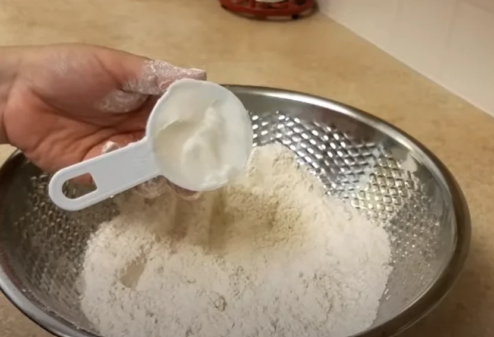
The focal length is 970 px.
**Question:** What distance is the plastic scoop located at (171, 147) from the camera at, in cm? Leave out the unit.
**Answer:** 56.0

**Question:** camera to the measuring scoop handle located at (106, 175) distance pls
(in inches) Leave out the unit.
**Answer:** 21.0

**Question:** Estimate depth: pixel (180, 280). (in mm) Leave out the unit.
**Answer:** 586

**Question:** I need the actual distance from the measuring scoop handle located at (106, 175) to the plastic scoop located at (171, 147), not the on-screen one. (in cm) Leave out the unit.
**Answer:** 4.6

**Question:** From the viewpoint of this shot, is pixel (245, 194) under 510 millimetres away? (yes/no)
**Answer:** No.

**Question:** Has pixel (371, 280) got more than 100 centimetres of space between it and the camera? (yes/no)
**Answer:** No.

